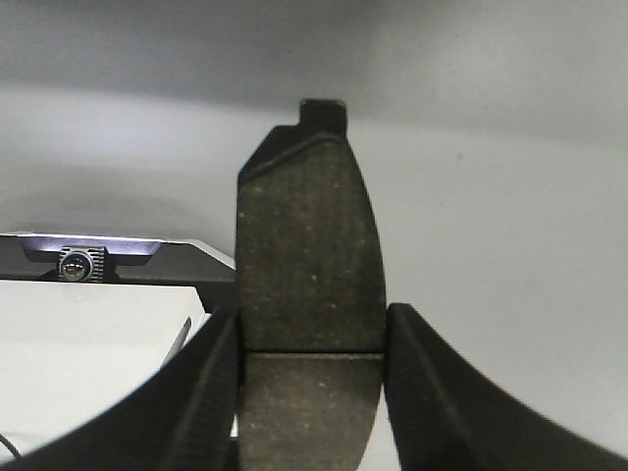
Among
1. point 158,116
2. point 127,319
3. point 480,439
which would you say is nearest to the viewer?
point 480,439

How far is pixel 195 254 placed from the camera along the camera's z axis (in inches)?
32.14

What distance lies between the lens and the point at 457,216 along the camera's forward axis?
3.468 feet

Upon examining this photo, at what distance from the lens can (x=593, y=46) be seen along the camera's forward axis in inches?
40.52

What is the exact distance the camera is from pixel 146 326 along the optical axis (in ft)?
2.460

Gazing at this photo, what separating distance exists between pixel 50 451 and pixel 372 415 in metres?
0.109

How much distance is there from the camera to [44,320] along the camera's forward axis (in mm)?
732

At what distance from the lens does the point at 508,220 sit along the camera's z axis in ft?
3.490

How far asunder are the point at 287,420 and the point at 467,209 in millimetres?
969

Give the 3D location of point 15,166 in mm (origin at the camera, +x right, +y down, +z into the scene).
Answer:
(-589, -109, 971)

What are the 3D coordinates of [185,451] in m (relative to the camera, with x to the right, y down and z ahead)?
(-0.017, 0.031, 0.066)

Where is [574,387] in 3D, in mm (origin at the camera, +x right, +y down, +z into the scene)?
(606, 385, 1141)

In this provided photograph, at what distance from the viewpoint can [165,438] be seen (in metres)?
0.066

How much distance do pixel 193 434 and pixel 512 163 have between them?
3.544 feet

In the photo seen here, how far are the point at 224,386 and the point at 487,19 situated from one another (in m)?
1.086

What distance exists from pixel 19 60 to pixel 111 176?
0.907 ft

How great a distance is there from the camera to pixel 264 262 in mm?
142

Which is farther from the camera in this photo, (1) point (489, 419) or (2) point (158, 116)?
(2) point (158, 116)

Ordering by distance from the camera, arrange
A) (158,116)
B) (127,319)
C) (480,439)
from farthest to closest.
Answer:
1. (158,116)
2. (127,319)
3. (480,439)

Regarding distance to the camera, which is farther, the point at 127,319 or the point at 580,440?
the point at 127,319

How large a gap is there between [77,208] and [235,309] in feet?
3.246

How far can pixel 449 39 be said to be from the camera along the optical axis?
1.000 m
